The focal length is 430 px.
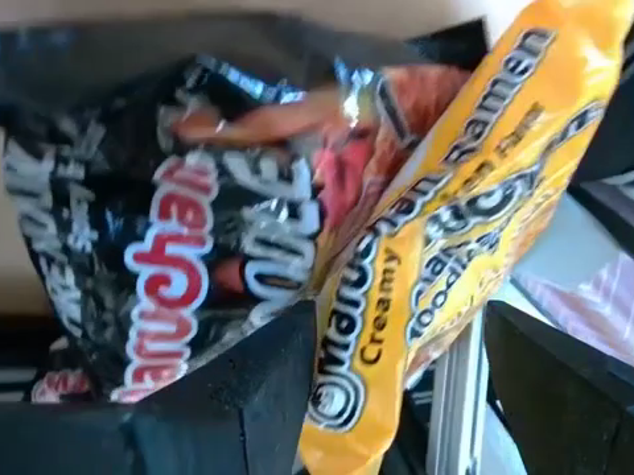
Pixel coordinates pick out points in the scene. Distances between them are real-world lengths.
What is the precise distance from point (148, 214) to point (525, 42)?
9.3cm

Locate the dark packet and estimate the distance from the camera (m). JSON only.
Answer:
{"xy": [171, 251], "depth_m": 0.098}

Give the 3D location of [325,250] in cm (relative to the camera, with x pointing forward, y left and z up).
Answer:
(10.7, -0.2, -0.3)

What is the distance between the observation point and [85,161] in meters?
0.087

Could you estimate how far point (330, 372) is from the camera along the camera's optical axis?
0.096 meters

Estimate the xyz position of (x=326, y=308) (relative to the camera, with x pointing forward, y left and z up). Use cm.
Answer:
(9.7, -0.2, -1.6)

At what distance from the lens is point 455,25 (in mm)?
129

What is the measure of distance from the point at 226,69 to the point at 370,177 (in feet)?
0.139

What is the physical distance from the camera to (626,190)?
1.636ft

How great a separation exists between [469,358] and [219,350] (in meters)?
0.121

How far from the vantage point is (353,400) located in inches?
3.77

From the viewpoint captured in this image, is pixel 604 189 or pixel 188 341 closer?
pixel 188 341

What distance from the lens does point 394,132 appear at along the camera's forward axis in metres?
0.106

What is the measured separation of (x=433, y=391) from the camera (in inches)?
7.83

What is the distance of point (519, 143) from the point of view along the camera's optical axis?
0.310 ft

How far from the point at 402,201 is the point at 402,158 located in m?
0.019

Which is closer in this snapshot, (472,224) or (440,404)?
(472,224)
